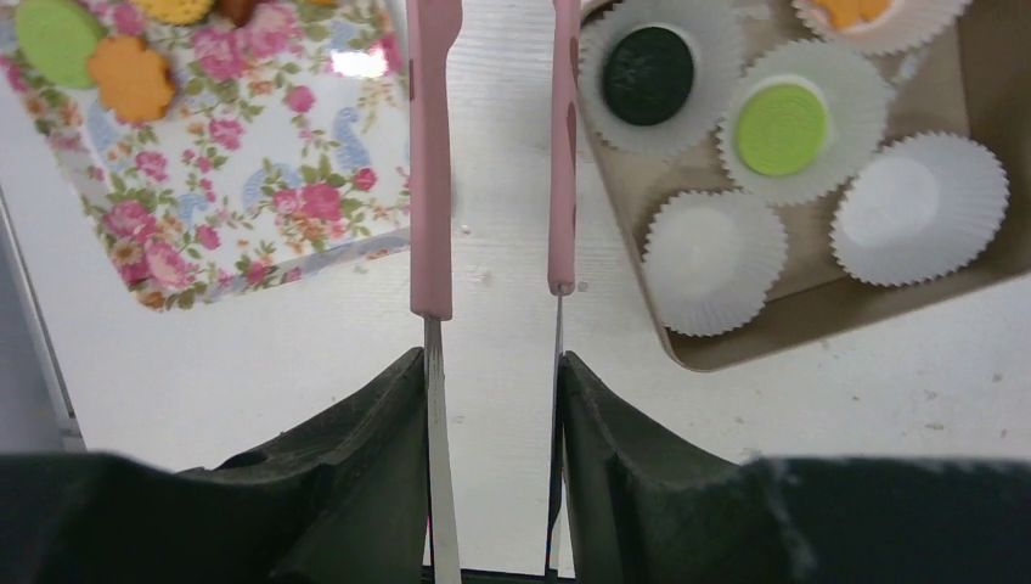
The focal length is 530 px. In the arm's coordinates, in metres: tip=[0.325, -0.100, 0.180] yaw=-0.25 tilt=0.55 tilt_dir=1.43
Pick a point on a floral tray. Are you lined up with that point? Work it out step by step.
Floral tray: pixel (241, 194)
Spot straight below the gripper: (526, 231)
Gap right in the picture ≈ -0.169 m
Gap up in the picture ≈ 0.021 m
Picture right, in the arm's axes = (cos(yaw), sin(yaw)) = (cos(-0.25), sin(-0.25)) = (0.969, -0.247)
Picture up, in the arm's axes = (-sin(yaw), cos(yaw)) = (0.247, 0.969)
Move = gap right × picture right + gap up × picture up = -0.169 × (0.969, -0.247) + 0.021 × (0.247, 0.969) = (-0.159, 0.062) m
New position = tip + move = (0.325, -0.100) + (-0.159, 0.062) = (0.166, -0.038) m
Distance to move = √((-0.159)² + 0.062²) = 0.171 m
Lined up (within 0.02 m)? 0.171 ≥ 0.02, so no
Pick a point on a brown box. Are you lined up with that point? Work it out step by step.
Brown box: pixel (964, 97)
Spot straight below the gripper: (526, 231)
Gap right in the picture ≈ 0.221 m
Gap up in the picture ≈ 0.075 m
Picture right, in the arm's axes = (cos(yaw), sin(yaw)) = (cos(-0.25), sin(-0.25)) = (0.969, -0.247)
Picture up, in the arm's axes = (-sin(yaw), cos(yaw)) = (0.247, 0.969)
Move = gap right × picture right + gap up × picture up = 0.221 × (0.969, -0.247) + 0.075 × (0.247, 0.969) = (0.233, 0.018) m
New position = tip + move = (0.325, -0.100) + (0.233, 0.018) = (0.558, -0.082) m
Distance to move = √(0.233² + 0.018²) = 0.234 m
Lined up (within 0.02 m)? 0.234 ≥ 0.02, so no
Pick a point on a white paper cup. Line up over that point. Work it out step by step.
White paper cup: pixel (918, 218)
Spot straight below the gripper: (526, 231)
Gap right in the picture ≈ 0.213 m
Gap up in the picture ≈ 0.014 m
Picture right, in the arm's axes = (cos(yaw), sin(yaw)) = (cos(-0.25), sin(-0.25)) = (0.969, -0.247)
Picture up, in the arm's axes = (-sin(yaw), cos(yaw)) = (0.247, 0.969)
Move = gap right × picture right + gap up × picture up = 0.213 × (0.969, -0.247) + 0.014 × (0.247, 0.969) = (0.210, -0.039) m
New position = tip + move = (0.325, -0.100) + (0.210, -0.039) = (0.535, -0.139) m
Distance to move = √(0.210² + (-0.039)²) = 0.214 m
Lined up before moving (within 0.02 m)? 0.214 ≥ 0.02, so no
